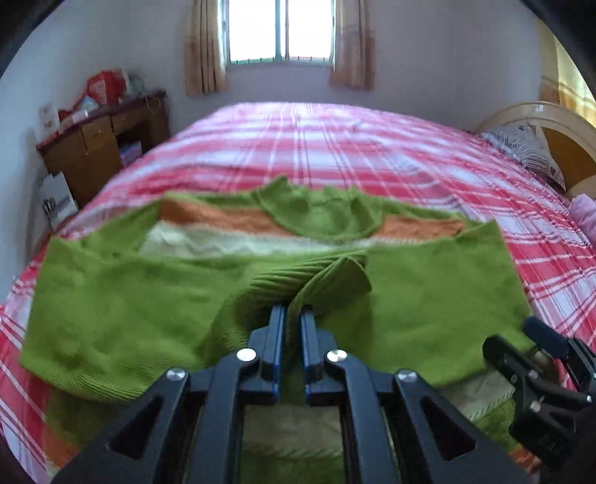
Q: What's the spatial distance between the spot at (205, 106) and the ribbed sleeve cuff at (327, 279)? Answer in cm. Number only.
A: 228.7
Q: At what distance from the camera does the spot at (408, 258) appear? Answer in cm. Number only.
A: 18.3
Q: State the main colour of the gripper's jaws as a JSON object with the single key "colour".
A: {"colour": "black"}
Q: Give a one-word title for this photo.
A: Folding
Q: Which lies at a shorter distance from the camera: the spot at (481, 242) or the spot at (297, 282)?
A: spot at (297, 282)
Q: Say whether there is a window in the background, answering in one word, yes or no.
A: Yes
Q: distance camera the spot at (398, 158)
Answer in cm. Number only.
A: 38.5
